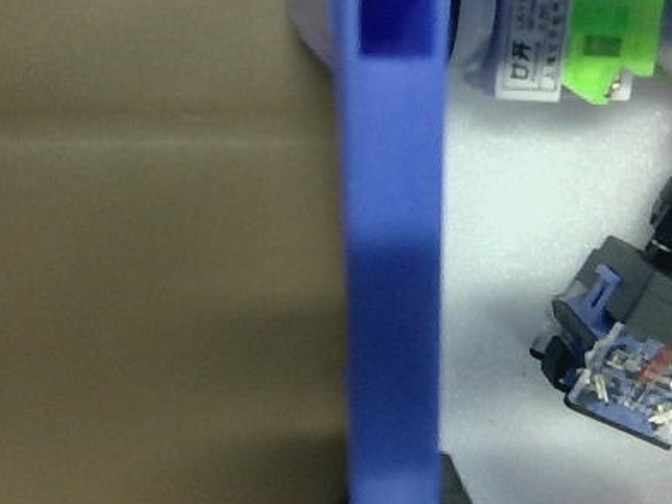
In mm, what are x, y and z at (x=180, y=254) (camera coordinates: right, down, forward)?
(-49, 1, 251)

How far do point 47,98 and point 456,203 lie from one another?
0.410 feet

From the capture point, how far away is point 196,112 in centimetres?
23.8

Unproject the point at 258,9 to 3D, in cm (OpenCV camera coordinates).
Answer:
(-2.3, -7.1, 23.0)

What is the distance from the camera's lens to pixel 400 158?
0.284ft

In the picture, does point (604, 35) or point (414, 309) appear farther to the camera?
point (604, 35)

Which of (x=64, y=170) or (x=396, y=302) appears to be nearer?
(x=396, y=302)

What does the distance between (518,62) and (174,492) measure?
183 mm

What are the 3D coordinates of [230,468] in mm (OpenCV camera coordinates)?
(-36, 74, 274)

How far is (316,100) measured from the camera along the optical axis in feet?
0.782

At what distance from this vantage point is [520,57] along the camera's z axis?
0.634 feet

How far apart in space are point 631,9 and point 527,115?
4.0 cm

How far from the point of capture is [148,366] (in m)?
0.262

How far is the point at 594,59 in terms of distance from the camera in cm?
19.6

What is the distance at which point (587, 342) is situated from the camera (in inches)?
8.64

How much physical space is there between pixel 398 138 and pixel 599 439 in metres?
0.195

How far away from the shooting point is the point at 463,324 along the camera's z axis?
23.7 centimetres

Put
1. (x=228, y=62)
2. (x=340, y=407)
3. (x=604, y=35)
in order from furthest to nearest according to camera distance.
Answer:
1. (x=340, y=407)
2. (x=228, y=62)
3. (x=604, y=35)

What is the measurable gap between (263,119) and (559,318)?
0.106 m

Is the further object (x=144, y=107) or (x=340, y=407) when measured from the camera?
(x=340, y=407)

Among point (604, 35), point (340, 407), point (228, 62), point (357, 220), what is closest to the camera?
point (357, 220)

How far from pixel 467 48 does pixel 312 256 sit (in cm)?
8.8

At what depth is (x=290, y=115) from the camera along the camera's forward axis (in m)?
0.239
